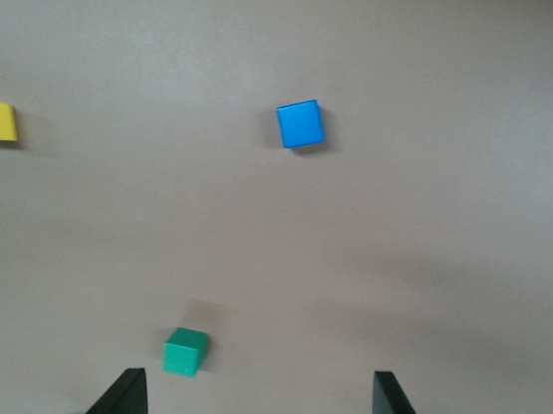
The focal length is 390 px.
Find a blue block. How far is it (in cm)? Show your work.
Pixel: (299, 119)
Endpoints: (296, 103), (305, 144)
Span in pixels = √((305 - 296)² + (144 - 103)²) = 42 px
True span ≈ 4.9 cm
Distance from the camera = focal length · true span / span in pixels = 390 · 4.9 / 42 = 45.5 cm
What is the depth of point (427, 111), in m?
0.491
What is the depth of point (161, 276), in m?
0.582
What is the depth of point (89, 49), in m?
0.513
